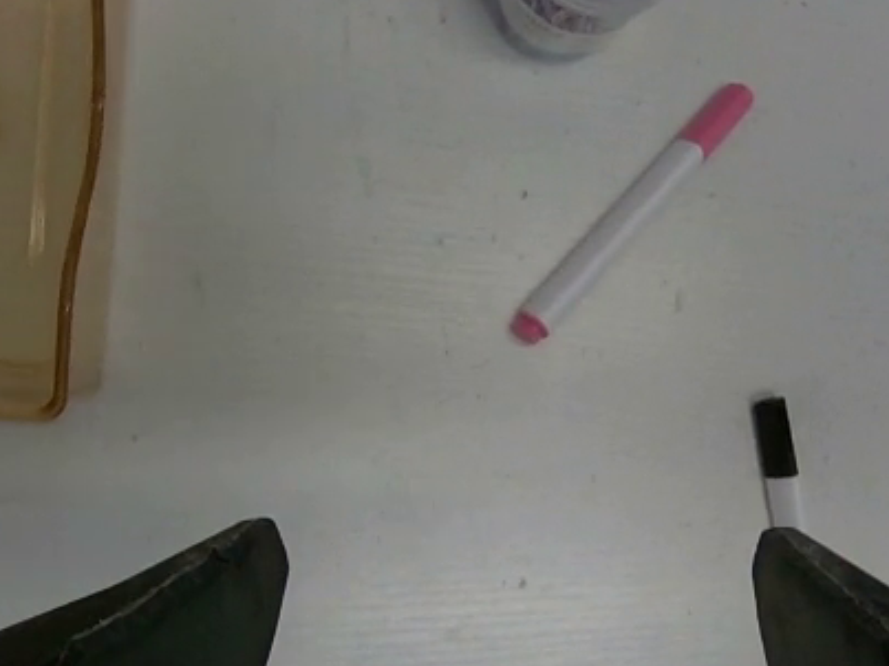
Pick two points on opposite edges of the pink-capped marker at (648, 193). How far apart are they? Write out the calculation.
Real size: about 12.5 cm
Opposite edges: (517, 339), (745, 87)
Size in the image = sqrt((745 - 517)^2 + (339 - 87)^2) = 340 px
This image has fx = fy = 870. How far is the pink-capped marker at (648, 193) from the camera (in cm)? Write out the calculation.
Distance = focal length * real size / size in the image = 870 * 12.5 / 340 = 32.0 cm
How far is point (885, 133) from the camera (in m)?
0.342
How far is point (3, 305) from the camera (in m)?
0.258
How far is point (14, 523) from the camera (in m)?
0.267
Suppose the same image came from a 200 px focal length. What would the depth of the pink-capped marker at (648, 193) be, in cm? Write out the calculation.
Distance = focal length * real size / size in the image = 200 * 12.5 / 340 = 7.4 cm
